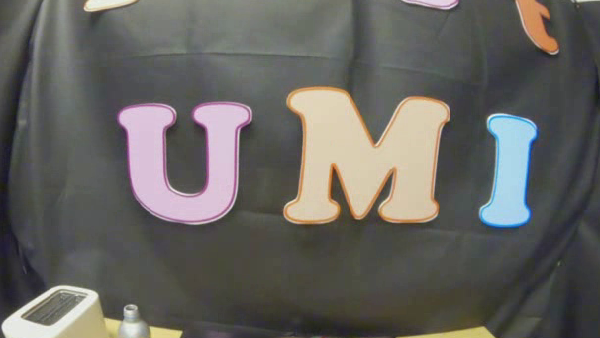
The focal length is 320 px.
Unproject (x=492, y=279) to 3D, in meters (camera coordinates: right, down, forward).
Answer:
(0.521, 0.295, 0.697)

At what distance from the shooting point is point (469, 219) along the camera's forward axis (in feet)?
2.26

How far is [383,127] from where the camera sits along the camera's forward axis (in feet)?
2.19

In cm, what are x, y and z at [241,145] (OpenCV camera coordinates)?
(-12.0, -5.8, 66.6)

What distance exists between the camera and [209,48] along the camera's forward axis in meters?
0.66

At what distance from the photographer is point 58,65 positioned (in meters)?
0.62

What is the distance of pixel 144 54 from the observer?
0.65m

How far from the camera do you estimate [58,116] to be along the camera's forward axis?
2.066 ft

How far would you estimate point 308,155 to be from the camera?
66.2cm

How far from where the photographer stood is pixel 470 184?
2.260 feet

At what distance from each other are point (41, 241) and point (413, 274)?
935 millimetres

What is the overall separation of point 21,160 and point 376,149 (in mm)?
876

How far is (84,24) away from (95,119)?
1.059ft

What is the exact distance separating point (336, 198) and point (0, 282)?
0.92 m
